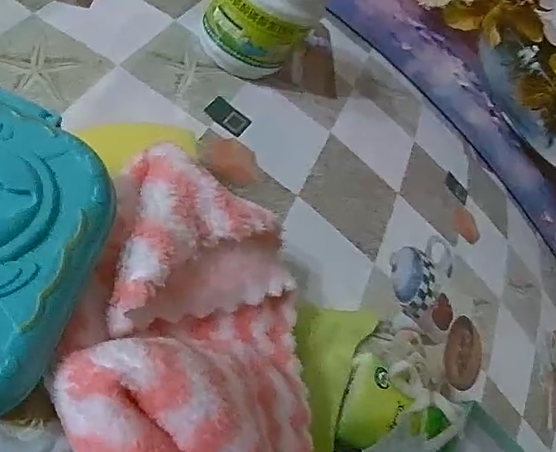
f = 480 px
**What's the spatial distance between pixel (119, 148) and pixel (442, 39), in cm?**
about 32.8 centimeters

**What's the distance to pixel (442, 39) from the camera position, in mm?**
about 390 millimeters

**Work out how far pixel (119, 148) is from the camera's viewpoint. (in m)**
about 0.188 meters

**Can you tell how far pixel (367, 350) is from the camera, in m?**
about 0.255 meters

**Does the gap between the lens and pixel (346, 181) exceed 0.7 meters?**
no

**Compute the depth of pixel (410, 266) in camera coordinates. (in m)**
about 0.304 meters

